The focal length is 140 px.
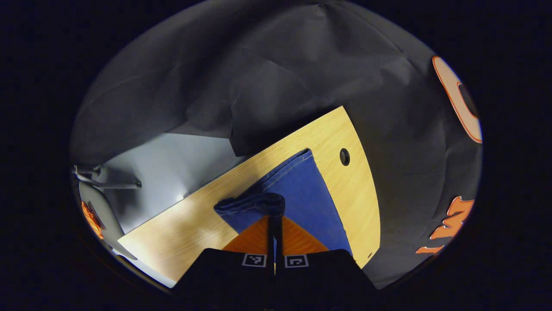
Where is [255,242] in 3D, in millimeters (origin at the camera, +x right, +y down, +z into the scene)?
(-15, 72, 87)

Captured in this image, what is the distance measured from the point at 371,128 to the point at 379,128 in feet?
0.106

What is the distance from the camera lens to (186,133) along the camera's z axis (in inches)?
32.82

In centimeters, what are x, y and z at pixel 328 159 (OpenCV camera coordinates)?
(14.8, 0.2, 36.4)

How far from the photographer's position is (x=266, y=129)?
2.375 ft

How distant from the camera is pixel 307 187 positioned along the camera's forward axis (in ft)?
0.993

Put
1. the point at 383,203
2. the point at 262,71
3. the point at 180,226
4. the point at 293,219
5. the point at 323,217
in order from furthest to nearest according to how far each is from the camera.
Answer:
the point at 383,203 > the point at 262,71 > the point at 323,217 > the point at 293,219 > the point at 180,226

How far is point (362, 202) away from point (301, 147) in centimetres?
40.1

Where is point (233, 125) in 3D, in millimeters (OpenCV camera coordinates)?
(-249, -230, 777)

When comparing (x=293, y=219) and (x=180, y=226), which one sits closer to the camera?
(x=180, y=226)

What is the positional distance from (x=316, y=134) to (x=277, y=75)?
0.303 metres

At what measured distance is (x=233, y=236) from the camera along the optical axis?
0.689 feet

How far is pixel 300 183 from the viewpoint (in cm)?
29.5

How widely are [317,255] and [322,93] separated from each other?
1.723ft

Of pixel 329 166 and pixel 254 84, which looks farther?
pixel 254 84

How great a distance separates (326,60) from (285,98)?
0.254 meters

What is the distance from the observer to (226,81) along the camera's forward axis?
1.551ft

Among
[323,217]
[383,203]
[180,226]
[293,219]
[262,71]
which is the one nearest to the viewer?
[180,226]

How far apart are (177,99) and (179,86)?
96mm

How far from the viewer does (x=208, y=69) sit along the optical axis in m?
0.370

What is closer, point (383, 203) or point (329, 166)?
point (329, 166)

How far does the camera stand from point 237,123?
0.745 m

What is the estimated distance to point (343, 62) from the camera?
28.5 cm
